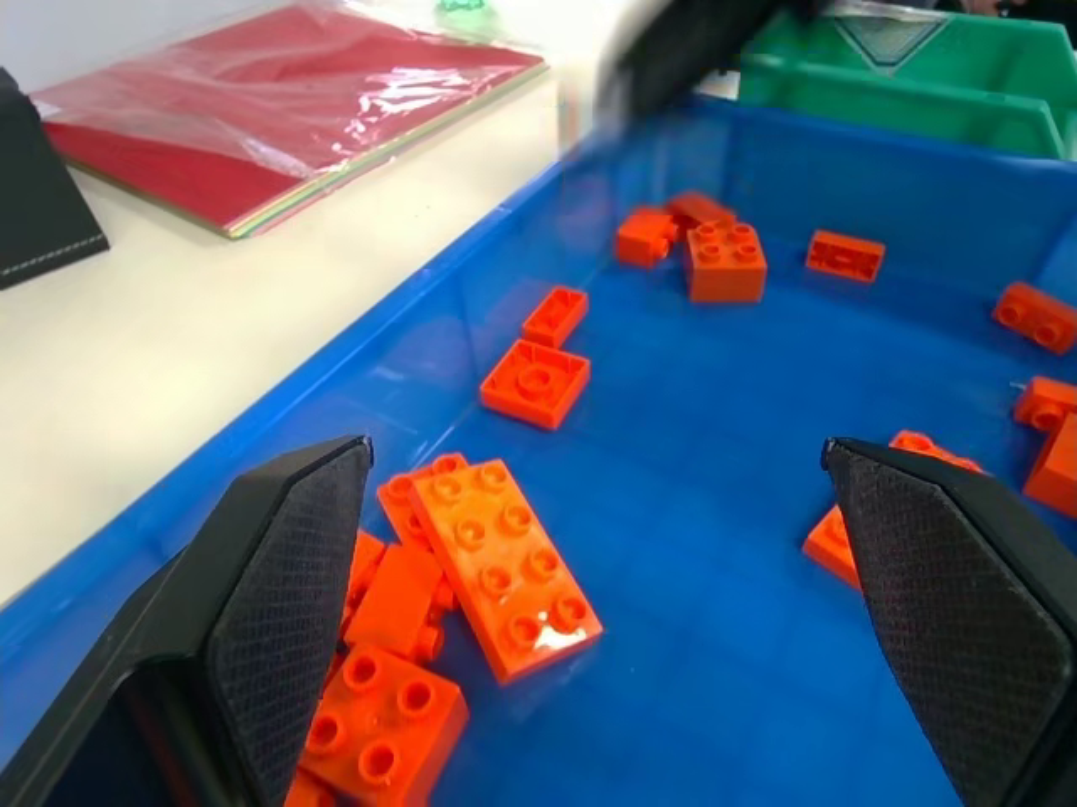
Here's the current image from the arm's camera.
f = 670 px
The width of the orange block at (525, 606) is 3 cm.
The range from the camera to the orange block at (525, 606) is 18 cm.
